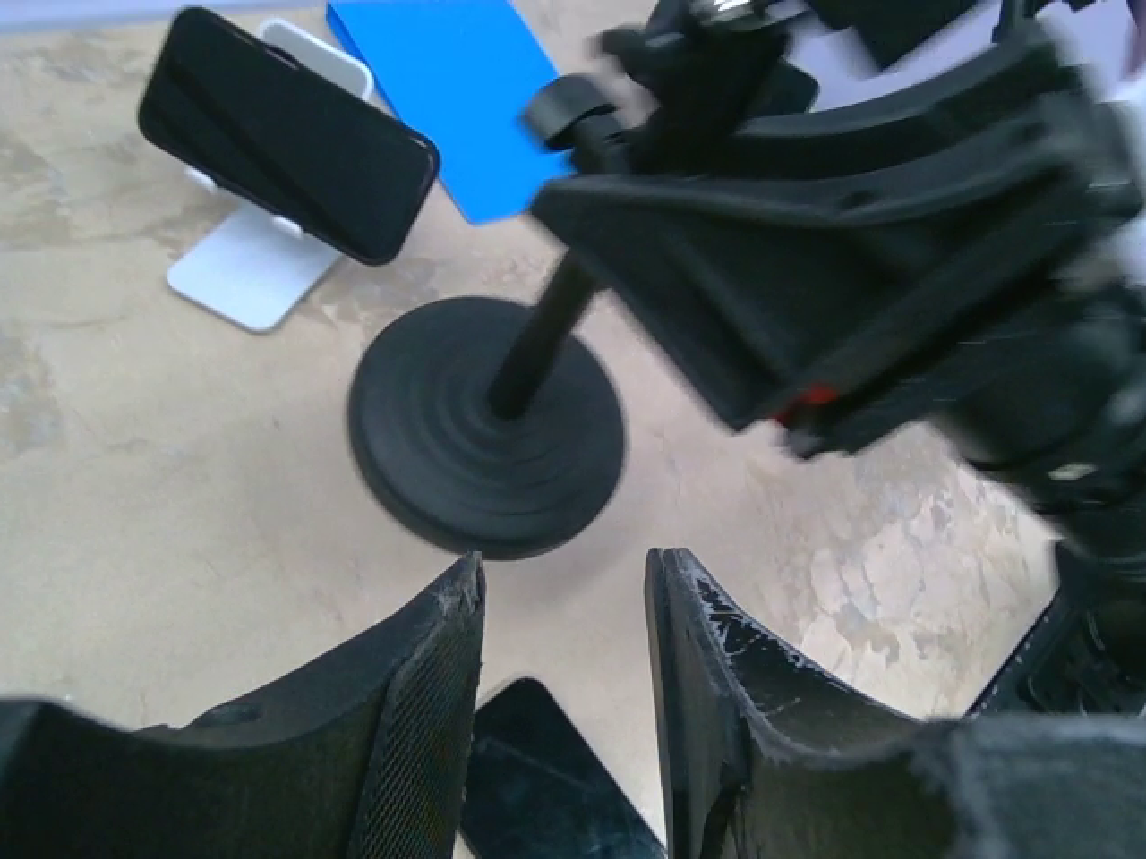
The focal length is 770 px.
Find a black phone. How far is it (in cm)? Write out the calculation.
Location: (244, 115)
Edge pixels: (156, 65), (417, 211)
Size in pixels = √((417 − 156)² + (211 − 65)²) = 299 px
Actual size ≈ 14.9 cm
Depth = focal length × actual size / size in pixels = 770 × 14.9 / 299 = 38.4 cm
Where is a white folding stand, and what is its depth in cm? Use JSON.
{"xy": [255, 263], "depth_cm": 45.6}
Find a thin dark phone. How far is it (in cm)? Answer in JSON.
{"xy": [550, 809], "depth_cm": 35.8}
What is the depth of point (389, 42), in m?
0.591
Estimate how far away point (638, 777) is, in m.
0.386
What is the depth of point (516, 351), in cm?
26.1
